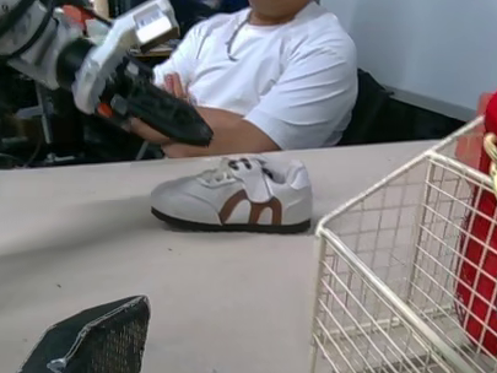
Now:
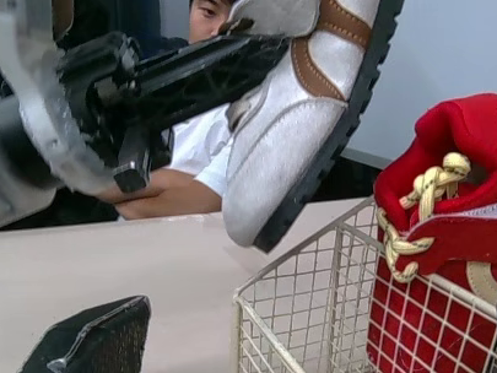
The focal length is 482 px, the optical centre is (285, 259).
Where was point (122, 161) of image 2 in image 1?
moved
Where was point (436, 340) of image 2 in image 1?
out of view
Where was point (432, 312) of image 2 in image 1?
out of view
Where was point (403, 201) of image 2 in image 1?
out of view
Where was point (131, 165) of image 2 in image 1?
moved
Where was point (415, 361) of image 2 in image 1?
out of view
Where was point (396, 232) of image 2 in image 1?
out of view
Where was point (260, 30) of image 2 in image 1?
out of view
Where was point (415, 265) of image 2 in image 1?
out of view
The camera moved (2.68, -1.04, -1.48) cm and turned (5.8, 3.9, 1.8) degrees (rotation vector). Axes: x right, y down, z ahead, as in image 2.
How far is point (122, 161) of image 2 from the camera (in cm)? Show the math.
Same point in image 1: it moved, so can't triangulate
Estimated depth ~ 20.4 cm
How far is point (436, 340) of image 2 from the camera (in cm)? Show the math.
Same point in image 1: out of view, so can't triangulate
Estimated depth ~ 21.5 cm
